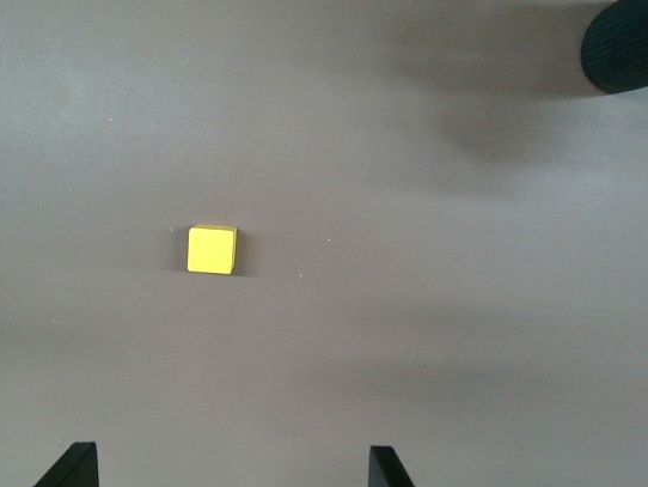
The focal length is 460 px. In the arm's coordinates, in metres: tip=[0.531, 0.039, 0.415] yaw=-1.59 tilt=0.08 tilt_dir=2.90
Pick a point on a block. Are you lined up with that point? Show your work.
Block: pixel (211, 242)
Where the gripper would land: (262, 271)
Offset right in the image ≈ -0.056 m
Offset up in the image ≈ 0.042 m
Image right, in the arm's axes = (cos(yaw), sin(yaw)) = (cos(-1.59), sin(-1.59)) = (-0.019, -1.000)
Image up, in the arm's axes = (-sin(yaw), cos(yaw)) = (1.000, -0.019)
Move = offset right × image right + offset up × image up = -0.056 × (-0.019, -1.000) + 0.042 × (1.000, -0.019) = (0.043, 0.055) m
Goal = tip + move = (0.531, 0.039) + (0.043, 0.055) = (0.574, 0.094) m
Length of the move = √(0.043² + 0.055²) = 0.070 m
Lined up (within 0.02 m)? 0.070 ≥ 0.02, so no
